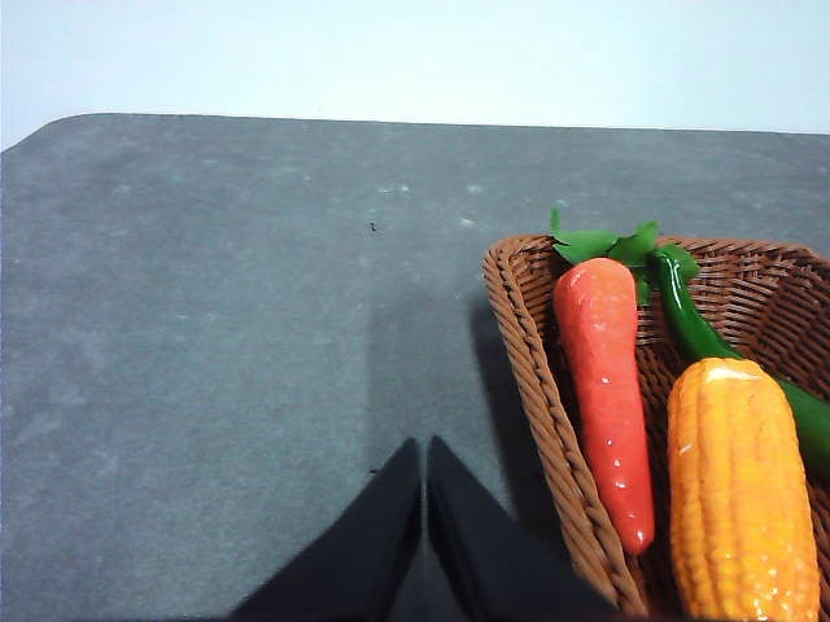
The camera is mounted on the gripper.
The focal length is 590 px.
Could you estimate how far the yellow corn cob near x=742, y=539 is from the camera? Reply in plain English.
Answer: The yellow corn cob near x=742, y=539 lies at roughly 18.0 centimeters from the camera.
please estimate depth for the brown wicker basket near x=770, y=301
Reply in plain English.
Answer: The distance from the camera to the brown wicker basket near x=770, y=301 is 33.7 centimeters.
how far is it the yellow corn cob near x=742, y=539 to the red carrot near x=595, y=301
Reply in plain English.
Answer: The distance separating the yellow corn cob near x=742, y=539 and the red carrot near x=595, y=301 is roughly 12.3 centimeters.
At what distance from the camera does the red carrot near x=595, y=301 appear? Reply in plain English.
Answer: From the look of it, the red carrot near x=595, y=301 is 27.7 centimeters from the camera.
